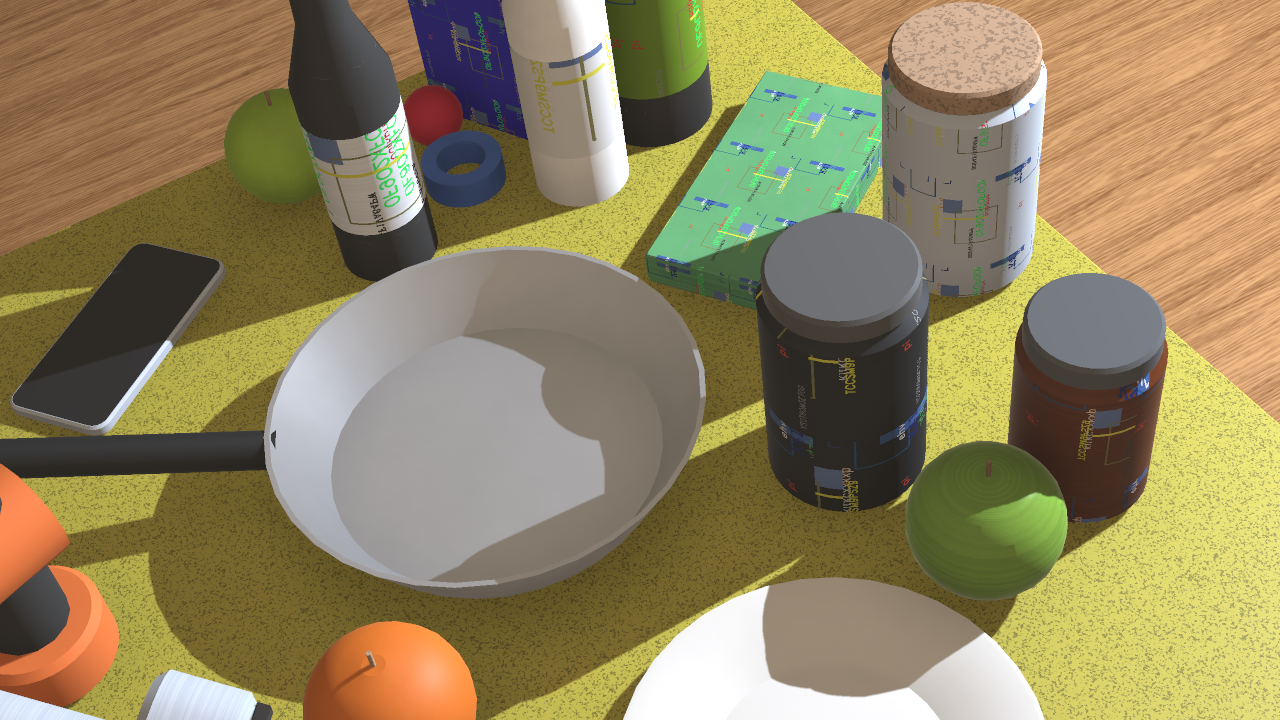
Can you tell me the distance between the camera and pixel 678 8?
3.545 feet

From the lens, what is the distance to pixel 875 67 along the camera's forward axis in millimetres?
2115

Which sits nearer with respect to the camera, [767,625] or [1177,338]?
[767,625]

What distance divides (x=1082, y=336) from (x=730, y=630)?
223 mm

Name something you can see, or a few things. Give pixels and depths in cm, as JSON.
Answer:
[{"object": "pan", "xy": [457, 423], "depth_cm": 100.6}, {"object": "jar", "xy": [1090, 389], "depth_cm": 84.1}]

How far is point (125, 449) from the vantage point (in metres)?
0.947

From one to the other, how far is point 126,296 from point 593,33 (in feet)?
1.090

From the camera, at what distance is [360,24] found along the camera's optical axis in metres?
0.990

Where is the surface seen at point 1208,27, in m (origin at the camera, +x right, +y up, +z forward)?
(0.670, 0.392, 2.100)

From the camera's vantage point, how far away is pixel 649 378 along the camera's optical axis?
1.007 m

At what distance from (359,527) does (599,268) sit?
0.201 m

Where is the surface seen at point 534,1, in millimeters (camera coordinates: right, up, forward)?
(-60, 204, 1013)

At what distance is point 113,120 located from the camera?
220.1cm

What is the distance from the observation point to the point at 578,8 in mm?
1018

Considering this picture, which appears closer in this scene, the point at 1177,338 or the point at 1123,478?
the point at 1123,478

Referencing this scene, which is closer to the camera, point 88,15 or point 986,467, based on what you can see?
point 986,467

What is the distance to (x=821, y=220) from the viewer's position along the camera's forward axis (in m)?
0.880

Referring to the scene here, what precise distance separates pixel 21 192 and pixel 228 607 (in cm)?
133.6
